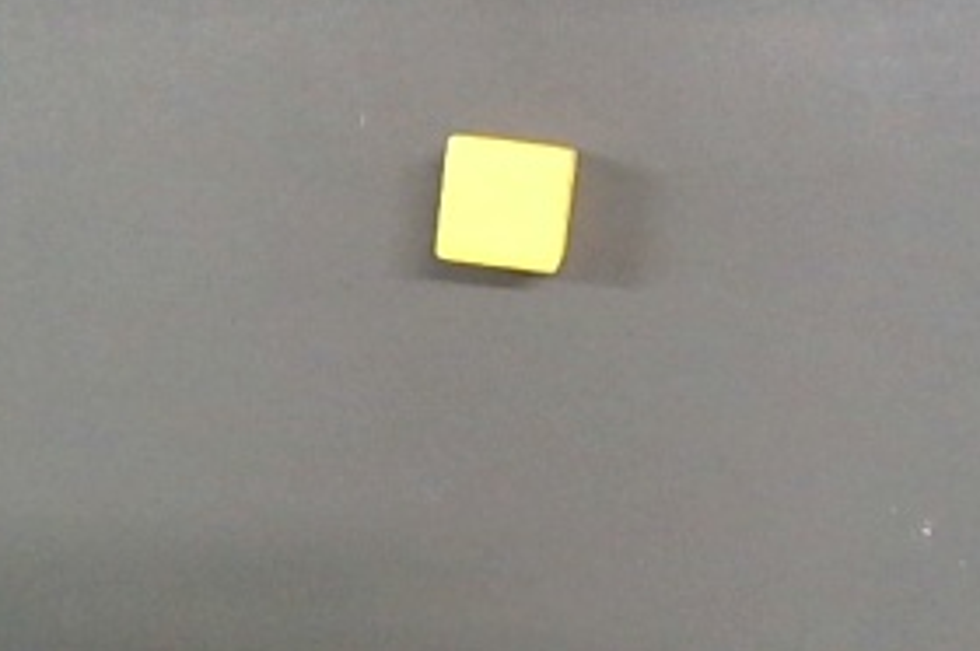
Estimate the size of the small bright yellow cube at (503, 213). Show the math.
Real size ≈ 5.2 cm
Opposite edges: (497, 268), (513, 140)
Size in the image = √((513 − 497)² + (268 − 140)²) = 129 px
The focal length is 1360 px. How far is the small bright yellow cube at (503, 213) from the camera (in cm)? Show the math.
Distance = focal length × real size ÷ size in the image = 1360 × 5.2 ÷ 129 = 54.8 cm
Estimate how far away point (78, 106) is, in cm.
59.5
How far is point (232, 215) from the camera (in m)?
0.597
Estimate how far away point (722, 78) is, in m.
0.583
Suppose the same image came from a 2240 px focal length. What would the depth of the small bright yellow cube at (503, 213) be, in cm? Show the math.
Distance = focal length × real size ÷ size in the image = 2240 × 5.2 ÷ 129 = 90.3 cm
